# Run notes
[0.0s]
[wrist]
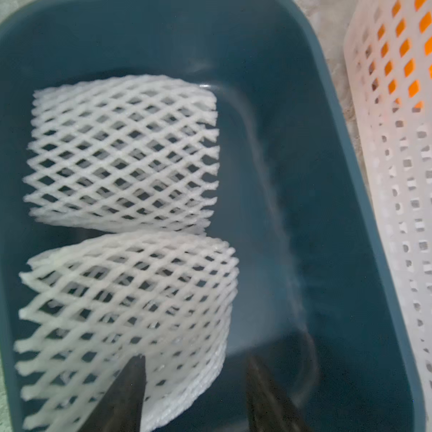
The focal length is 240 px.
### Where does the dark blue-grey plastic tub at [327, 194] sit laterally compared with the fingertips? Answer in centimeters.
Right 6.5 centimetres

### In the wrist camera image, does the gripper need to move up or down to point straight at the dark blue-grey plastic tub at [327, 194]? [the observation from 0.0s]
Up

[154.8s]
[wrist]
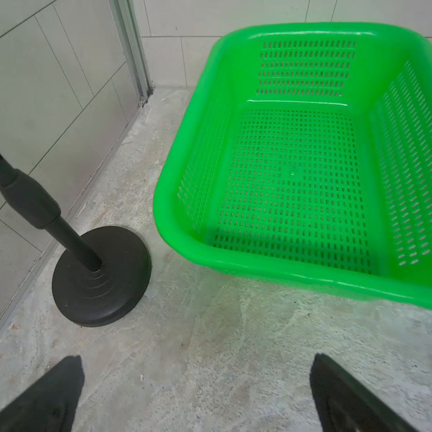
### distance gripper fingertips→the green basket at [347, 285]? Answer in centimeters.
Around 11.2 centimetres

